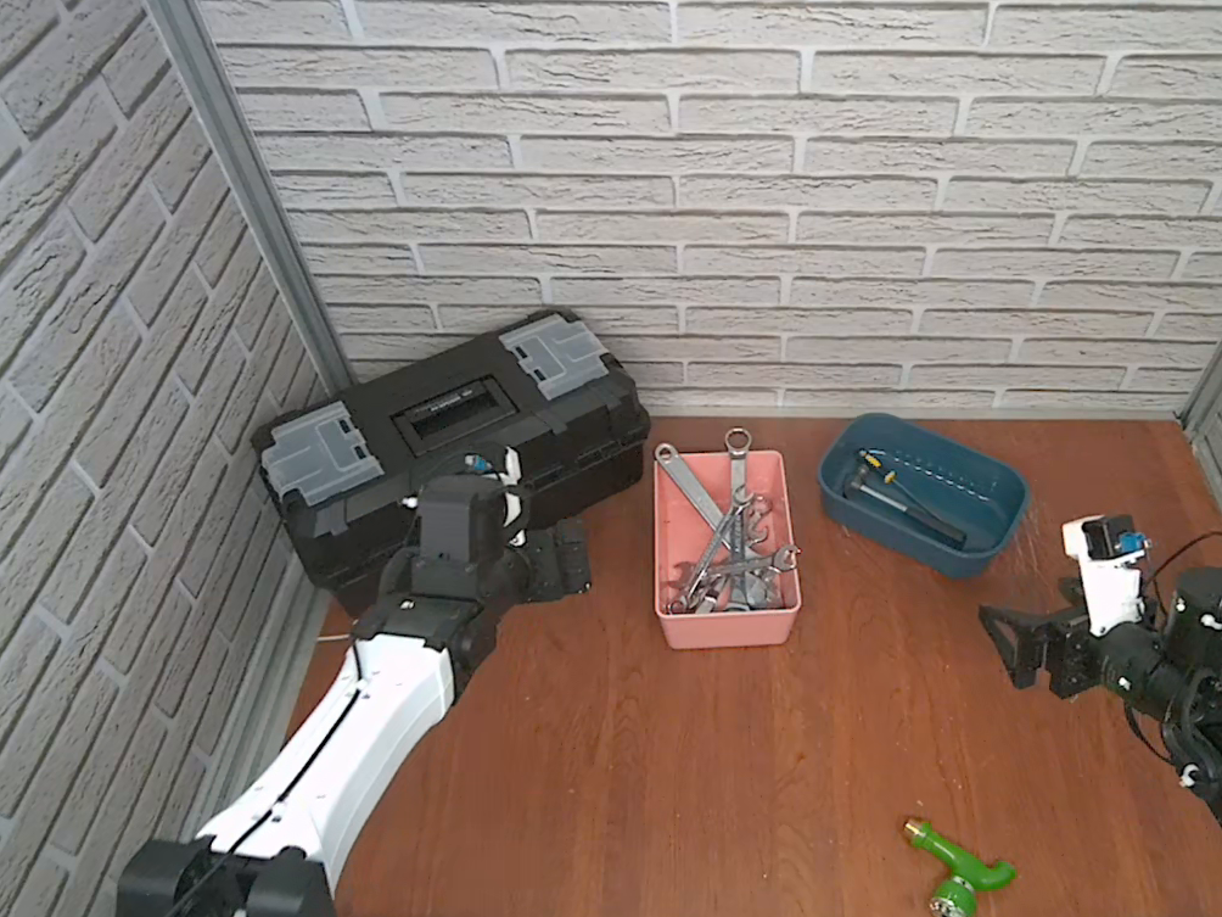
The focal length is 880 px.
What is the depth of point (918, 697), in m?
0.966
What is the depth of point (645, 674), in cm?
97.9
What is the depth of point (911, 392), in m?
1.254
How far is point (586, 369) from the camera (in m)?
1.027
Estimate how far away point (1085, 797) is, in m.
0.892
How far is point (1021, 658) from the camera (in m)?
0.712
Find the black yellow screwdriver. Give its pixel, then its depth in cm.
(868, 454), 115.7 cm
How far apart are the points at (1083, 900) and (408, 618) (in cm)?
67.0
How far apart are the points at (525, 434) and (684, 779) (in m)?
0.410
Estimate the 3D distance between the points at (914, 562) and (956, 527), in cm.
7.9
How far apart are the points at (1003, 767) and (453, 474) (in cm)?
65.6
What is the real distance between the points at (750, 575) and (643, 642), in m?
0.145
